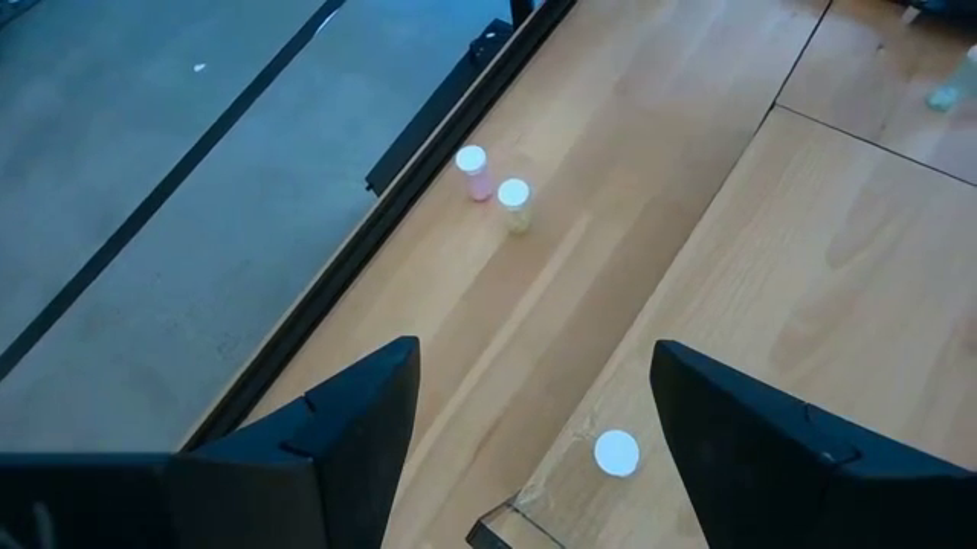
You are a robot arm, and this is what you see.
### Is the tiny white-capped pale medicine bottle @ [469, 159] at a distance of less than 30 inches from the tips of the gripper fingers? (Y/N)
Y

